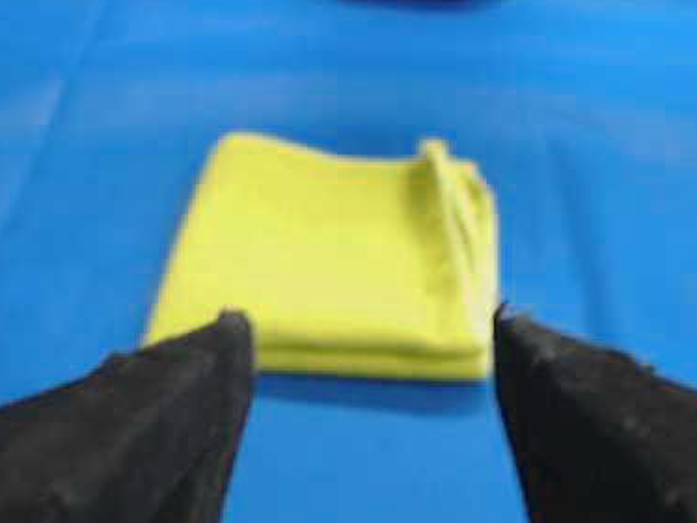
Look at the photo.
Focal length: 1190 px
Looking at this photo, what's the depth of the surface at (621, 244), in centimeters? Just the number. 57.4
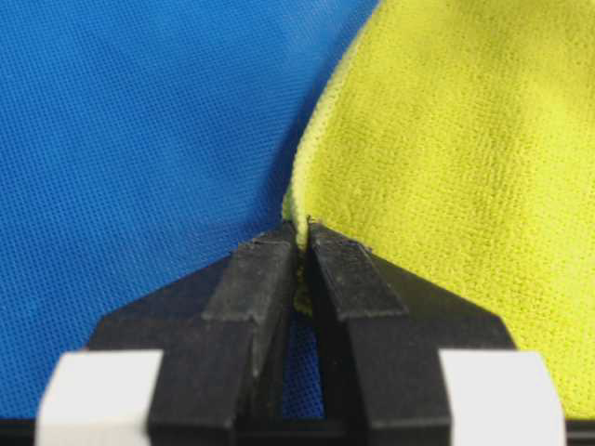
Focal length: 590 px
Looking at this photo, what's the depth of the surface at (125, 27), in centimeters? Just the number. 17.4
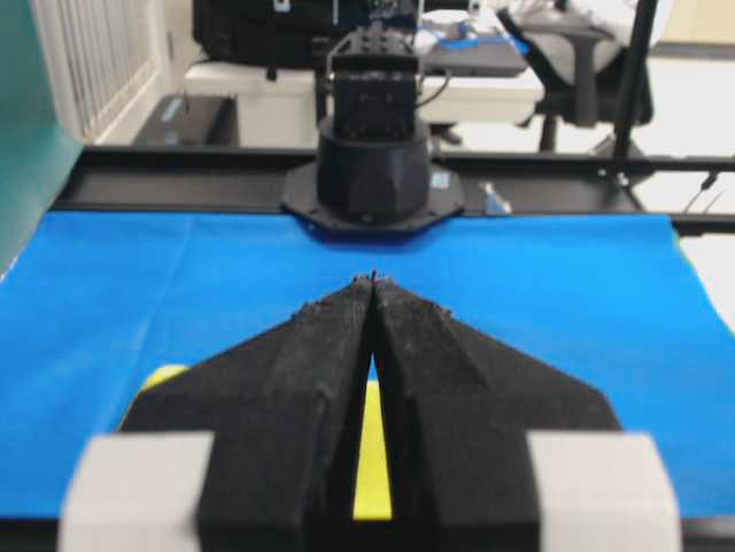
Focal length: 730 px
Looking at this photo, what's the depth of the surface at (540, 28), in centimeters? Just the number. 179.0
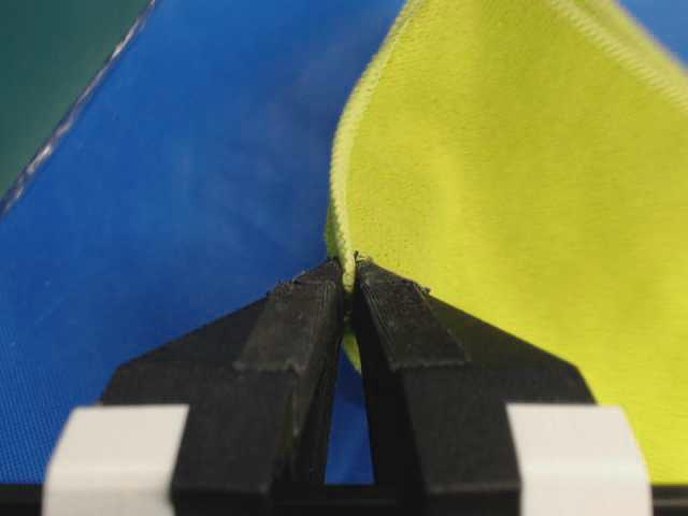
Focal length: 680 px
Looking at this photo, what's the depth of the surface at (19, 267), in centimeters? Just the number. 24.8
